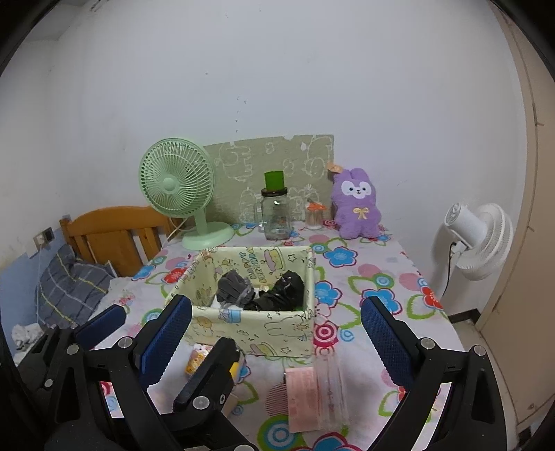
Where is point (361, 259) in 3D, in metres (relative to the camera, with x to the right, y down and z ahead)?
(0.201, 0.050, 0.472)

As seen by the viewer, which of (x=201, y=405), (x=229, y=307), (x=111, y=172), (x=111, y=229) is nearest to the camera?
(x=201, y=405)

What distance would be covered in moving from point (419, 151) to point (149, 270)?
0.922m

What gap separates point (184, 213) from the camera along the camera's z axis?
1.753ft

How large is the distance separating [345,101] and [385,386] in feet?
2.299

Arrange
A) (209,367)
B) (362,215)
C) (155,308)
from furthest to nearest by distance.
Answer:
(362,215), (155,308), (209,367)

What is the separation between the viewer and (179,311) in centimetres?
9.4

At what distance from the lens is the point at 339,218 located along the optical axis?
0.579 metres

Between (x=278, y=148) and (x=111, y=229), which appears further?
(x=111, y=229)

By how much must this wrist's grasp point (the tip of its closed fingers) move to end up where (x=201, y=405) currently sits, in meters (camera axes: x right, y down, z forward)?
(-0.030, 0.029, -0.068)

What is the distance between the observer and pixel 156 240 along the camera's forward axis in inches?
31.27

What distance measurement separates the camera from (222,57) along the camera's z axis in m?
0.490

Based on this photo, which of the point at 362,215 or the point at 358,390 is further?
the point at 362,215

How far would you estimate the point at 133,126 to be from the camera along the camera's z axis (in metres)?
0.605

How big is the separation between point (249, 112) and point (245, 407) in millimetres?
709

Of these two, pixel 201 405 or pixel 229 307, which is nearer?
pixel 201 405

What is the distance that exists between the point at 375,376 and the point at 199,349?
0.247 meters

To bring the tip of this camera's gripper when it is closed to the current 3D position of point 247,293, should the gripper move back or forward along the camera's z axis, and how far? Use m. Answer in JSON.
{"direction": "forward", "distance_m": 0.186}

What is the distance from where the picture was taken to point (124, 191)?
726mm

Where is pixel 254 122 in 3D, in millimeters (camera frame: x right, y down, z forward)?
(-68, -359, 595)

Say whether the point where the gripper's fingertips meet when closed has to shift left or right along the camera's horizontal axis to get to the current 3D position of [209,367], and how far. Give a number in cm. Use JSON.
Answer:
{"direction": "left", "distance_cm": 3.2}

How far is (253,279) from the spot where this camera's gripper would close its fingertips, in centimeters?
26.1

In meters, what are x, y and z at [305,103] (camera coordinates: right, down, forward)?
(0.091, -0.408, 0.554)

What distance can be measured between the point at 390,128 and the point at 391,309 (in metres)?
0.560

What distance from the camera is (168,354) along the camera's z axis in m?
0.077

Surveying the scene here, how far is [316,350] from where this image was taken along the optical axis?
274mm

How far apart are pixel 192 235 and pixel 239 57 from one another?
604 mm
